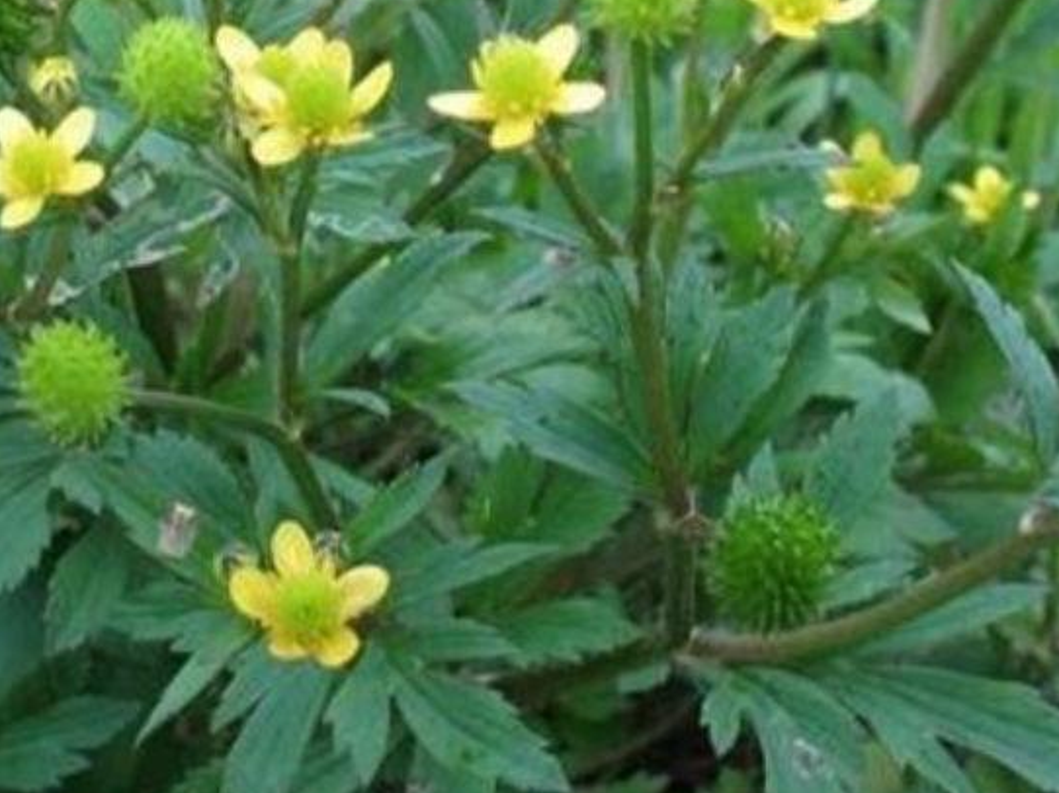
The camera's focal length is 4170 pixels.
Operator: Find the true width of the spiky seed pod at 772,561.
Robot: 11 mm.
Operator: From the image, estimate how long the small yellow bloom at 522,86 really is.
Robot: 15 mm.
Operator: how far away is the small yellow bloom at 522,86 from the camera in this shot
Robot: 375 mm.
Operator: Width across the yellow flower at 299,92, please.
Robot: 13 mm.
